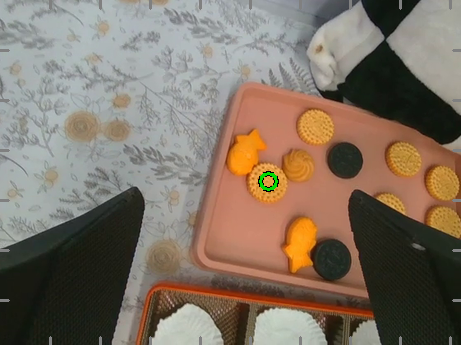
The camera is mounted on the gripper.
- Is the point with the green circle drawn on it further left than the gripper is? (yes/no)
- no
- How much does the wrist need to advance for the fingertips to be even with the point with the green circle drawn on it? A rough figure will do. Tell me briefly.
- Approximately 16 cm.
